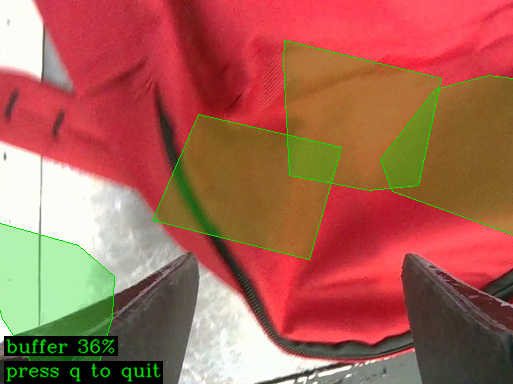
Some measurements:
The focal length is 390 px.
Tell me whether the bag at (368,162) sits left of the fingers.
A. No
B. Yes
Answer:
A. No
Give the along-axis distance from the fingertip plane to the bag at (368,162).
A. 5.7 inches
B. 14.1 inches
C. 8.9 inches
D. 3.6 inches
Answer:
D. 3.6 inches
